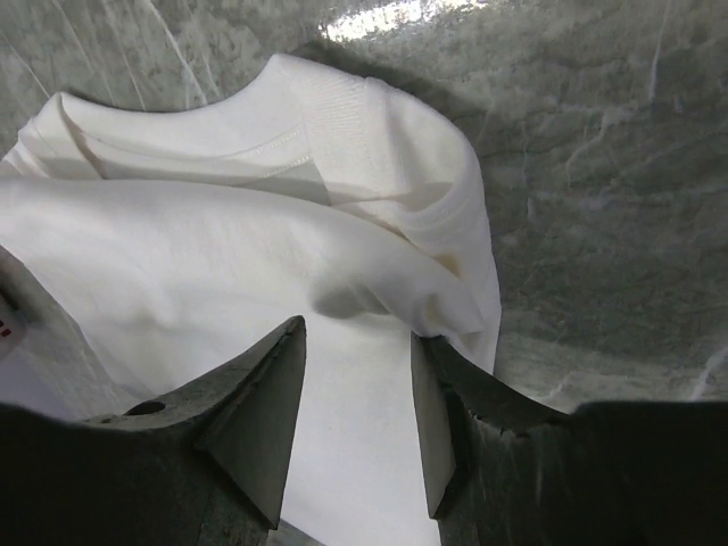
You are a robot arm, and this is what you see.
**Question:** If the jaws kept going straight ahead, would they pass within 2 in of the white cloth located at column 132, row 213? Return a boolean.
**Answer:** false

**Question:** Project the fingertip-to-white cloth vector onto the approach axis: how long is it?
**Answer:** 1.7 in

